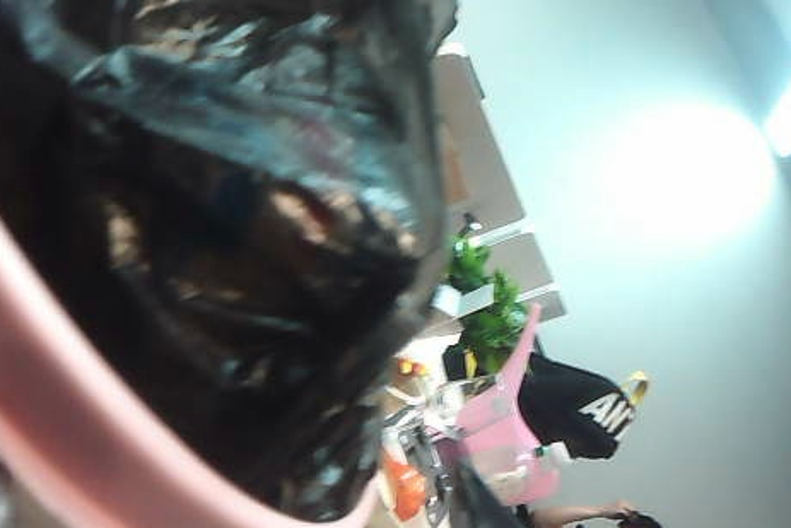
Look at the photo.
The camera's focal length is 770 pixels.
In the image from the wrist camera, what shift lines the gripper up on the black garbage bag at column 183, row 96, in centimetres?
Left 1.5 centimetres / up 2.1 centimetres

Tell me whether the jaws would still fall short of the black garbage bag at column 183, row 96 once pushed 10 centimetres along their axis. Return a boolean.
False

